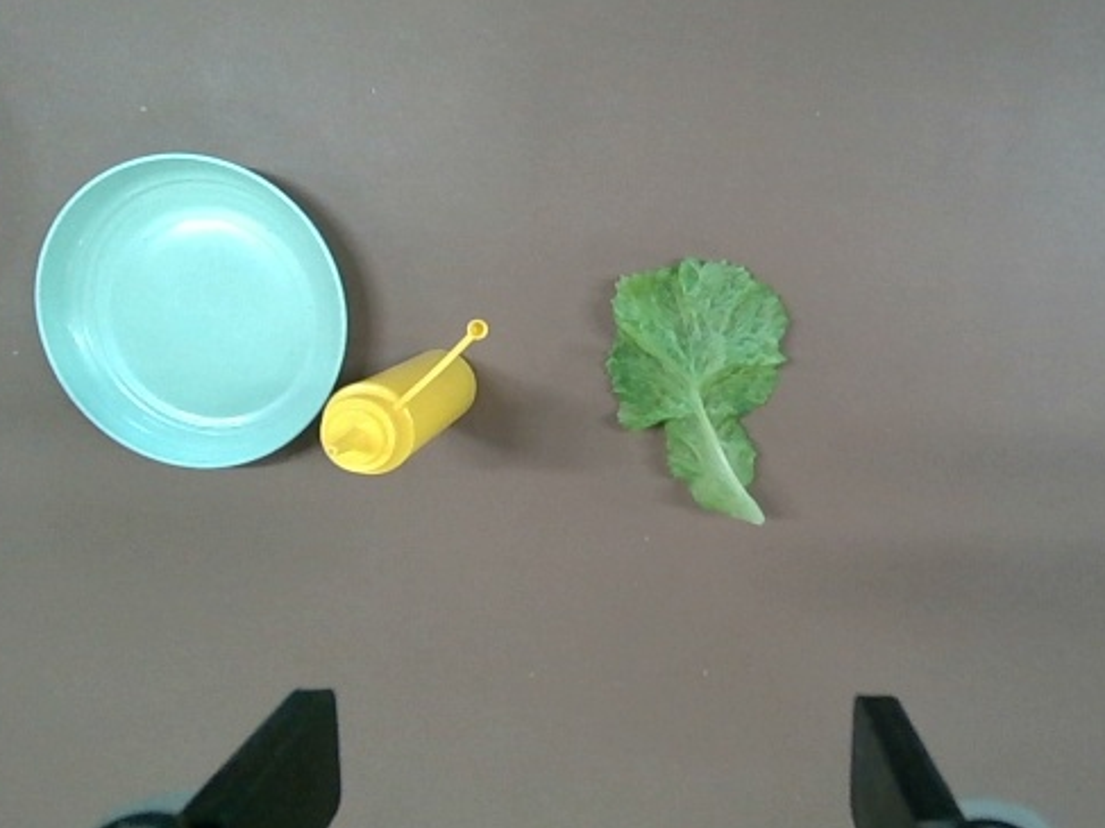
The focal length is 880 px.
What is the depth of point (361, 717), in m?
0.621
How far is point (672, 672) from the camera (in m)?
0.608
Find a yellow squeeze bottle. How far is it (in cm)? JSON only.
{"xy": [391, 414], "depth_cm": 43.2}
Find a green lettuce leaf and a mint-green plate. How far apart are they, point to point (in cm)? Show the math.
Green lettuce leaf: at (697, 357), depth ≈ 55.1 cm
Mint-green plate: at (189, 289), depth ≈ 56.5 cm
Offset in the image plane ≈ 33.2 cm
Depth offset = 56.5 - 55.1 = 1.4 cm
Total distance = √(offset in the image plane² + depth offset²) = √(33.2² + 1.4²) = 33.2 cm
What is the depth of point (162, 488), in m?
0.595
